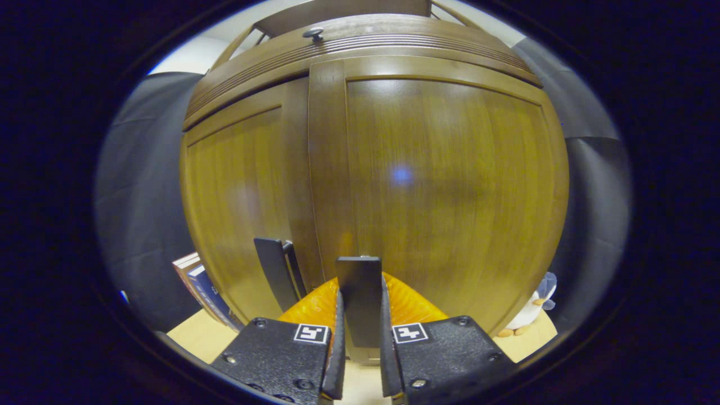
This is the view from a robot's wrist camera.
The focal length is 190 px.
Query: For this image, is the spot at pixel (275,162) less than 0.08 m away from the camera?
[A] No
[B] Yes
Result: A
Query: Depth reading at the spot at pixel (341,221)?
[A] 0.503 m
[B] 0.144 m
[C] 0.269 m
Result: B
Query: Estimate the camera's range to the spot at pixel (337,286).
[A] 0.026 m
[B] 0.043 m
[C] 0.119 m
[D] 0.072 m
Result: C
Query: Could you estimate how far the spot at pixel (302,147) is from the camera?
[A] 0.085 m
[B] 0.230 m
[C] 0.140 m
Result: C
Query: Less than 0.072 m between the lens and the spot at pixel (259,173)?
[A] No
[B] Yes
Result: A
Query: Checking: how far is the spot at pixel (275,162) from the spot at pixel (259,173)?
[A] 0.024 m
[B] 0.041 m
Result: A
